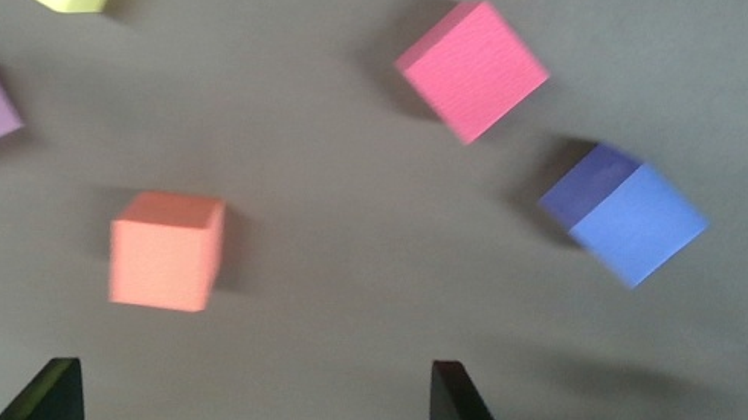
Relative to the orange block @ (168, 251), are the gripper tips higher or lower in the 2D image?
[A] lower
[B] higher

A

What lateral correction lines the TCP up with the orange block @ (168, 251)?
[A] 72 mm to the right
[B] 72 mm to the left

B

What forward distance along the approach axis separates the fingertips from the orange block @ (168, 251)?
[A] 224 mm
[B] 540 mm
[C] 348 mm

A

